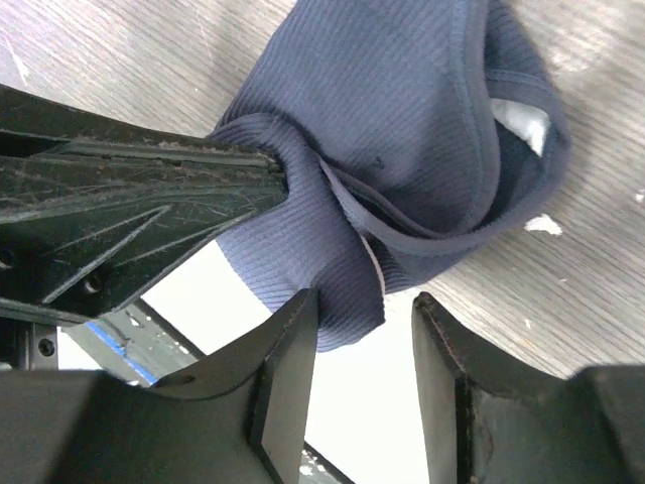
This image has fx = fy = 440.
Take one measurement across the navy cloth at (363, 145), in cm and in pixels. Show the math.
Actual size ~ 12.2 cm
Edge pixels: (220, 246), (523, 34)
Size in pixels = sqrt((523 - 220)**2 + (246 - 34)**2) = 370 px
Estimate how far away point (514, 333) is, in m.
0.16
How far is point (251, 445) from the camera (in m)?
0.07
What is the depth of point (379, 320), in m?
0.15
